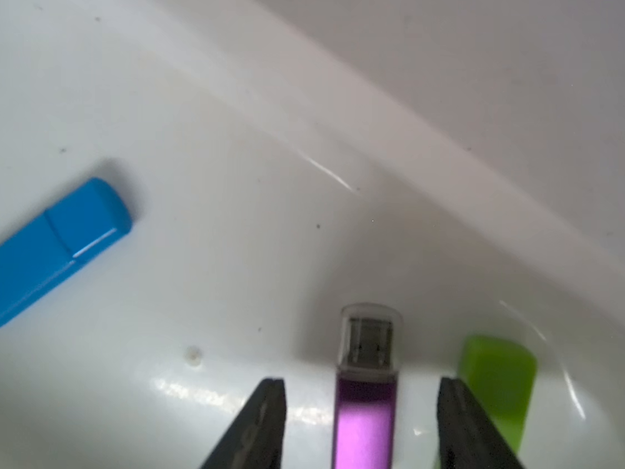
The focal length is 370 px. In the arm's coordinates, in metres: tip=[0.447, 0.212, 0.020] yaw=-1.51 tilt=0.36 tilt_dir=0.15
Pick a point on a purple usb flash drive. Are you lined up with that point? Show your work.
Purple usb flash drive: pixel (363, 433)
Where the gripper would land: (352, 383)
Gap right in the image ≈ 0.003 m
Gap up in the image ≈ -0.013 m
Image right, in the arm's axes = (cos(yaw), sin(yaw)) = (cos(-1.51), sin(-1.51)) = (0.061, -0.998)
Image up, in the arm's axes = (-sin(yaw), cos(yaw)) = (0.998, 0.061)
Move = gap right × image right + gap up × image up = 0.003 × (0.061, -0.998) + (-0.013) × (0.998, 0.061) = (-0.013, -0.004) m
Target = tip + move = (0.447, 0.212) + (-0.013, -0.004) = (0.434, 0.208) m
Length of the move = √((-0.013)² + (-0.004)²) = 0.014 m
Lined up (within 0.02 m)? 0.014 < 0.02, so yes
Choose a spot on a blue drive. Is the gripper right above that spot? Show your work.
Blue drive: pixel (43, 254)
Where the gripper would land: (352, 383)
Gap right in the image ≈ -0.085 m
Gap up in the image ≈ 0.031 m
Image right, in the arm's axes = (cos(yaw), sin(yaw)) = (cos(-1.51), sin(-1.51)) = (0.061, -0.998)
Image up, in the arm's axes = (-sin(yaw), cos(yaw)) = (0.998, 0.061)
Move = gap right × image right + gap up × image up = -0.085 × (0.061, -0.998) + 0.031 × (0.998, 0.061) = (0.026, 0.087) m
Target = tip + move = (0.447, 0.212) + (0.026, 0.087) = (0.473, 0.299) m
Length of the move = √(0.026² + 0.087²) = 0.091 m
Lined up (within 0.02 m)? 0.091 ≥ 0.02, so no
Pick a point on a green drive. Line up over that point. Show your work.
Green drive: pixel (498, 387)
Where the gripper would land: (352, 383)
Gap right in the image ≈ 0.039 m
Gap up in the image ≈ 0.001 m
Image right, in the arm's axes = (cos(yaw), sin(yaw)) = (cos(-1.51), sin(-1.51)) = (0.061, -0.998)
Image up, in the arm's axes = (-sin(yaw), cos(yaw)) = (0.998, 0.061)
Move = gap right × image right + gap up × image up = 0.039 × (0.061, -0.998) + 0.001 × (0.998, 0.061) = (0.003, -0.039) m
Target = tip + move = (0.447, 0.212) + (0.003, -0.039) = (0.450, 0.173) m
Length of the move = √(0.003² + (-0.039)²) = 0.039 m
Already lined up (within 0.02 m)? 0.039 ≥ 0.02, so no
